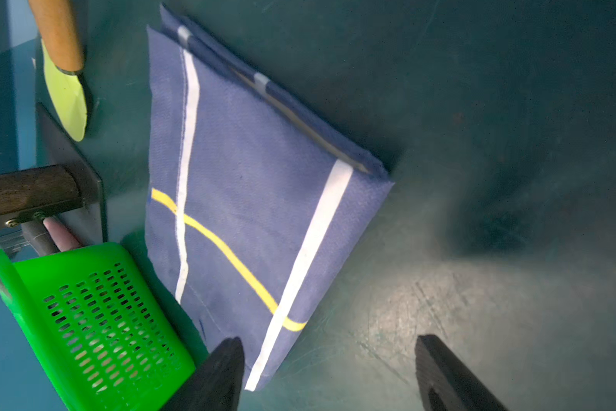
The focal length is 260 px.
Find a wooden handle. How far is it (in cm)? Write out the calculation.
Position in the image: (51, 9)
Edge pixels: (40, 33), (75, 24)
Size in pixels = √((75 - 40)² + (33 - 24)²) = 36 px
Actual size ≈ 2.5 cm
Distance = focal length × actual size / size in pixels = 260 × 2.5 / 36 = 18.1 cm
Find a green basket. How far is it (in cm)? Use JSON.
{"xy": [113, 356], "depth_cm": 25.4}
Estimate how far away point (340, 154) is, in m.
0.114
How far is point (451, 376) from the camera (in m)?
0.075
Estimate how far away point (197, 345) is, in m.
0.294
